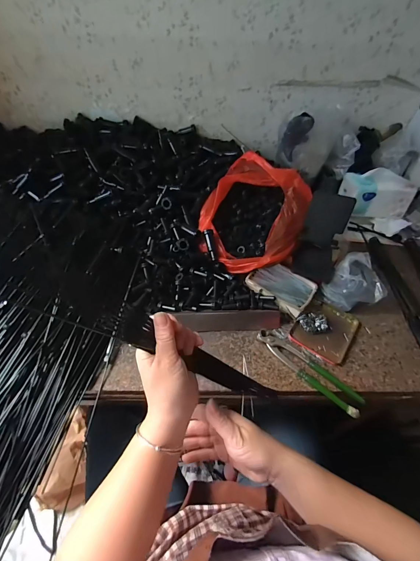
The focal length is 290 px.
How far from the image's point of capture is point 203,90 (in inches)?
28.64

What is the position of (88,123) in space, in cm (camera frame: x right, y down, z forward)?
(-31.2, -39.9, 73.5)

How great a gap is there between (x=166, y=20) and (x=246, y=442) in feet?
2.625

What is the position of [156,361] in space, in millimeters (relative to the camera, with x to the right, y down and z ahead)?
(-55, 85, 292)

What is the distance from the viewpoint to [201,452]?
0.358m

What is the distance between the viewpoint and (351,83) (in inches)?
28.94

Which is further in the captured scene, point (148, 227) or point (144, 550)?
point (148, 227)

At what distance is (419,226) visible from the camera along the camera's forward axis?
0.724 meters

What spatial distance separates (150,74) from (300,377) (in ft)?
2.466

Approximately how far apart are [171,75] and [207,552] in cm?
85.5

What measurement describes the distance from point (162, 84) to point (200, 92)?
9.5 centimetres

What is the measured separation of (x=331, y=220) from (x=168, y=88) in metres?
0.512

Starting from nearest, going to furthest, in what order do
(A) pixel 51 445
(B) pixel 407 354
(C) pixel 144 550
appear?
(C) pixel 144 550 → (A) pixel 51 445 → (B) pixel 407 354

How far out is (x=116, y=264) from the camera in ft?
1.851

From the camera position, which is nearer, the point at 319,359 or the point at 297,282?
the point at 319,359

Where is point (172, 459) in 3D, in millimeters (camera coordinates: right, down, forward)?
(-40, 189, 296)

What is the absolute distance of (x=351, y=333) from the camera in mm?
568

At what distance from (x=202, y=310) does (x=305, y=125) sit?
480 millimetres

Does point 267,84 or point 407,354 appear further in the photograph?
point 267,84

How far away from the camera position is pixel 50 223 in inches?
20.60

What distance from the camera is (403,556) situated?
0.282 m

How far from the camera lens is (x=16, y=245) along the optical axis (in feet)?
1.684

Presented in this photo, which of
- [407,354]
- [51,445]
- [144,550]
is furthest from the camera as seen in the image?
[407,354]
